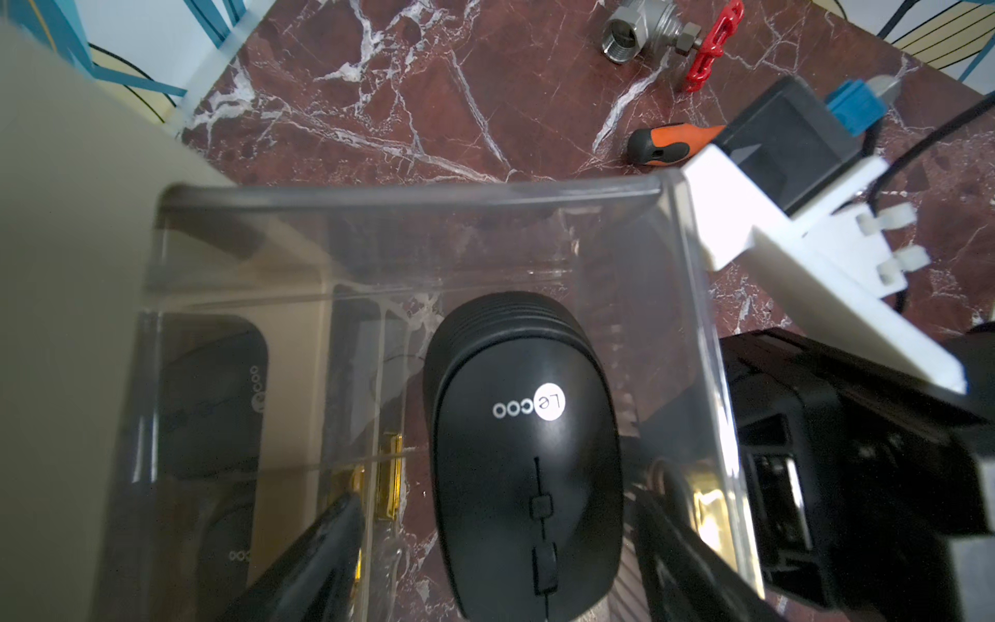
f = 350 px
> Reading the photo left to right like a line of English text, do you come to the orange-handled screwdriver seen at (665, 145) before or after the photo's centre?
After
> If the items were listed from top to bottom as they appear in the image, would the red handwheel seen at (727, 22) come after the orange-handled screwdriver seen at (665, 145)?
No
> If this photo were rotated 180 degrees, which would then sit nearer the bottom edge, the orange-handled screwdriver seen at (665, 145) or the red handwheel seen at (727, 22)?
The red handwheel
